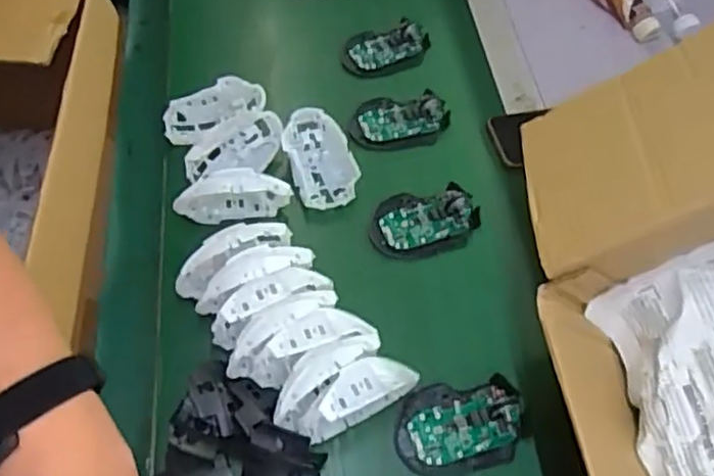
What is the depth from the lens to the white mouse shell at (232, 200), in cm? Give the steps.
Edge pixels: (173, 203), (292, 189)
Physical size across the line of sight ~ 12.1 cm
Apparent size = sqrt((292 - 173)**2 + (203 - 189)**2) = 120 px
Focal length ~ 680 px
Distance = focal length * physical size / apparent size = 680 * 12.1 / 120 = 68.6 cm
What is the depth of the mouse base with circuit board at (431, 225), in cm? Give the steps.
Edge pixels: (370, 234), (479, 211)
Physical size across the line of sight ~ 11.6 cm
Apparent size = sqrt((479 - 370)**2 + (234 - 211)**2) = 111 px
Distance = focal length * physical size / apparent size = 680 * 11.6 / 111 = 71.1 cm
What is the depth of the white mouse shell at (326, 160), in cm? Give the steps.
Edge pixels: (298, 109), (340, 208)
Physical size across the line of sight ~ 11.5 cm
Apparent size = sqrt((340 - 298)**2 + (208 - 109)**2) = 108 px
Distance = focal length * physical size / apparent size = 680 * 11.5 / 108 = 72.4 cm
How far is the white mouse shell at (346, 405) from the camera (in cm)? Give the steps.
Edge pixels: (292, 432), (401, 363)
Physical size across the line of sight ~ 10.7 cm
Apparent size = sqrt((401 - 292)**2 + (432 - 363)**2) = 129 px
Distance = focal length * physical size / apparent size = 680 * 10.7 / 129 = 56.4 cm
